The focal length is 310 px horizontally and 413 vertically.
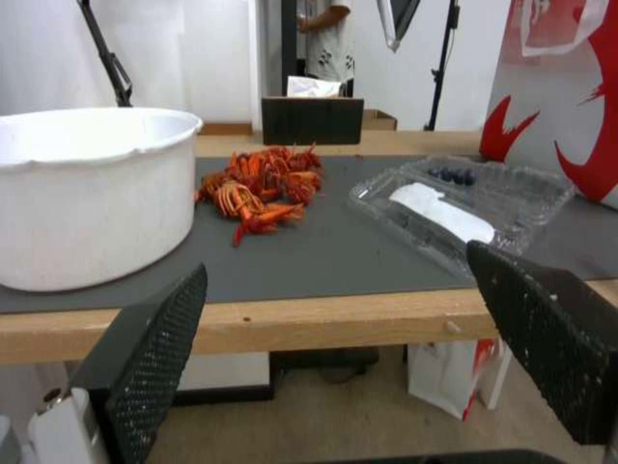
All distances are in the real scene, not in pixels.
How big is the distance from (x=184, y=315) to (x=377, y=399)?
3.939 ft

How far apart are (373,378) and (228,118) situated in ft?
3.026

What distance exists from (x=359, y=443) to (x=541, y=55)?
37.29 inches

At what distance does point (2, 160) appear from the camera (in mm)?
321

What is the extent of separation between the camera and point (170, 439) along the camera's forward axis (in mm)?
1040

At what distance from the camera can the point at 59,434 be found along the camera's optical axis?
6.0cm

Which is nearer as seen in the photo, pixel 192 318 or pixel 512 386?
pixel 192 318

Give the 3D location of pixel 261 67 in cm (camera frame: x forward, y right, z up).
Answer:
(78.8, -11.6, 32.7)

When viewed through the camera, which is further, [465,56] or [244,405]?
[465,56]

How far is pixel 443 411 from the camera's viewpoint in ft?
3.748

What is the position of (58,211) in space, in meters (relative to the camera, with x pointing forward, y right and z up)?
(0.233, -0.189, 0.016)

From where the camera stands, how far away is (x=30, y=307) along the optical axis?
0.827ft

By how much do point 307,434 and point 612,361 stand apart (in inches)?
44.15

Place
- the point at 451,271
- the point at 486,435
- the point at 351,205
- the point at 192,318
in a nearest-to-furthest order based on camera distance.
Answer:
the point at 192,318, the point at 451,271, the point at 351,205, the point at 486,435

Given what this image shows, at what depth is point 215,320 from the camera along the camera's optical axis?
0.813ft

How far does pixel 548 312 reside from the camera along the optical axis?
7.7 centimetres

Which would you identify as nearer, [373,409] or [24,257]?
[24,257]

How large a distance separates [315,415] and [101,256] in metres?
0.999

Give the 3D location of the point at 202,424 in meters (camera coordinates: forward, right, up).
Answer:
(1.085, -0.367, -0.485)

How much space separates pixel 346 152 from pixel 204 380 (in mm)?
826

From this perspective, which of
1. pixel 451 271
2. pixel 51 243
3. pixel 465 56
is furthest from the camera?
pixel 465 56

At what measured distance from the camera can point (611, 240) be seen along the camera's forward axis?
1.205 ft

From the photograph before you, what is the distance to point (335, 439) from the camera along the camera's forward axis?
105.8cm
